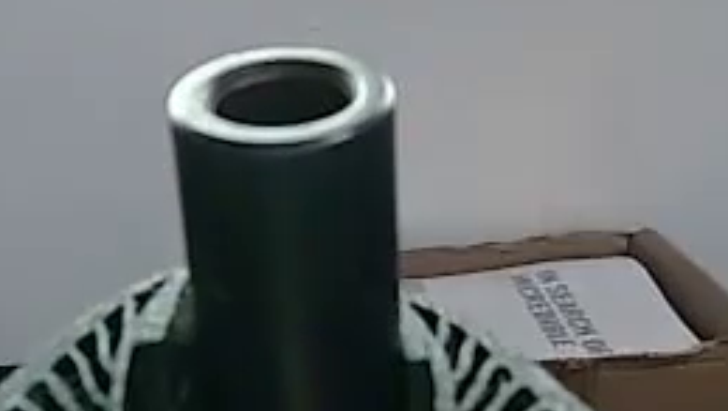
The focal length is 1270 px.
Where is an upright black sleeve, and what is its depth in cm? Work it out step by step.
Pixel: (279, 192)
Opposite edges: (193, 273), (398, 268)
Apparent size = √((398 - 193)² + (273 - 268)²) = 205 px
Physical size ≈ 1.9 cm
Distance = focal length · physical size / apparent size = 1270 · 1.9 / 205 = 11.8 cm
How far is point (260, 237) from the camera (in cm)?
11.4
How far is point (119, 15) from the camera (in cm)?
55.3
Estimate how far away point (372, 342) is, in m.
0.122
